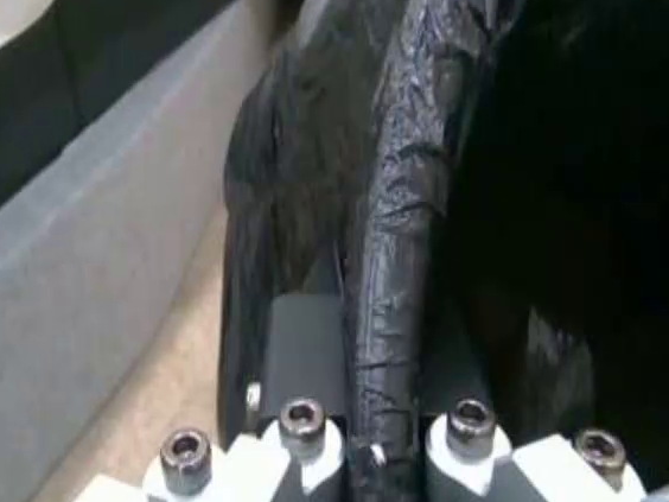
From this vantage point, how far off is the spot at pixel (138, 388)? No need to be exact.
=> Around 57 centimetres.
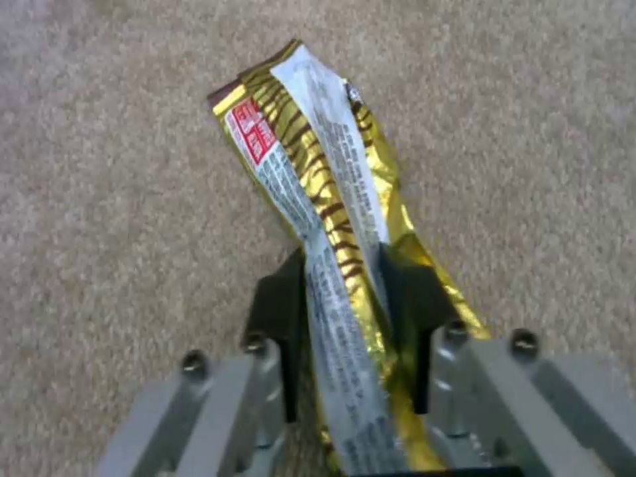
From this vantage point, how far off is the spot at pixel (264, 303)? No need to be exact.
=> Around 10 centimetres.
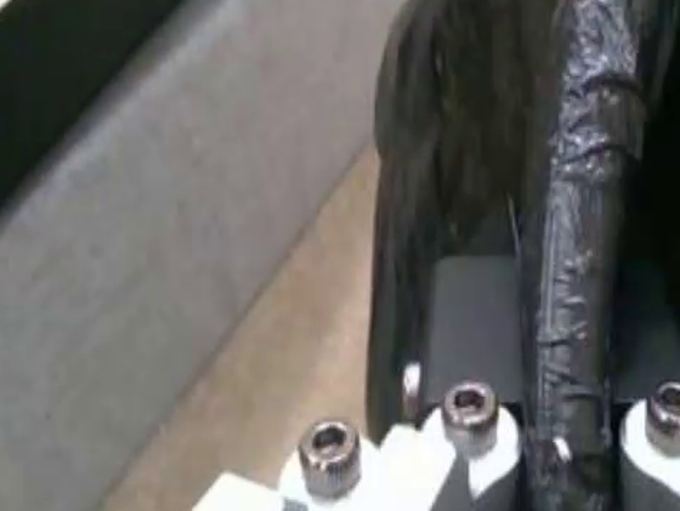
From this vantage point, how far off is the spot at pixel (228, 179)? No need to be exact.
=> Around 47 centimetres.
